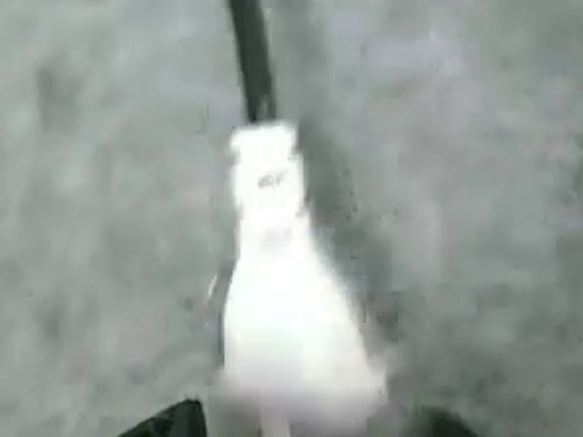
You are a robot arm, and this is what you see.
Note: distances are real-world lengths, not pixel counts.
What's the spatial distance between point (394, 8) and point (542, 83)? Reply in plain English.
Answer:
The distance separating point (394, 8) and point (542, 83) is roughly 1 inch.
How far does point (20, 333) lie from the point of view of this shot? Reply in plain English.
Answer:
Point (20, 333) is at a depth of 5 inches.
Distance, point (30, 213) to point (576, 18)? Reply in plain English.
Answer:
Straight-line distance, point (30, 213) to point (576, 18): 3 inches.
